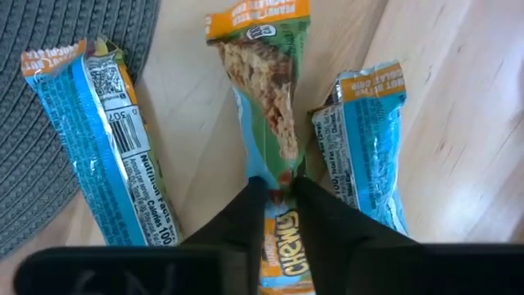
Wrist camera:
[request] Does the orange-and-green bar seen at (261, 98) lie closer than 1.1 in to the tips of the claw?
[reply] no
